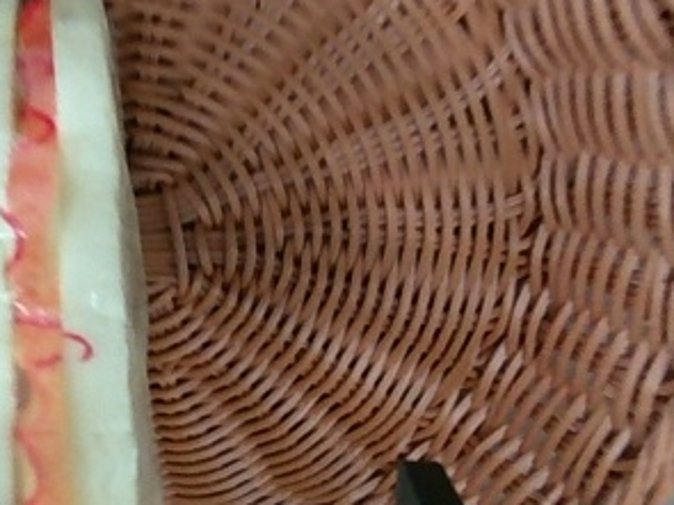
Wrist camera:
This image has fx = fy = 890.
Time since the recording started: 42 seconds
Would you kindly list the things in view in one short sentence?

There is a brown woven wicker basket, a pale item with a red and orange stripe at the left, and a small dark tip at the bottom edge.

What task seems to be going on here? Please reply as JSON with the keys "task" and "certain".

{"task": "possibly placing an item into or taking it out of a wicker basket", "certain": false}

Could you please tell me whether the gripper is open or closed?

Can't tell from this view

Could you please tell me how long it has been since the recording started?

42 seconds

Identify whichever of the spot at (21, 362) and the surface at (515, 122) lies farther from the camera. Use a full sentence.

Looking at the spot at (21, 362) and the surface at (515, 122), the one further back is the surface at (515, 122).

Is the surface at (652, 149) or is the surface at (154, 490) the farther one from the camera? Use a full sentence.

Comparing the surface at (154, 490) and the surface at (652, 149), the more distant object is the surface at (652, 149).

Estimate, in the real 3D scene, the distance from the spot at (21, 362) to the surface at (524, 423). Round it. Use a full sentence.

The Euclidean distance from the spot at (21, 362) to the surface at (524, 423) measures 6 inches.

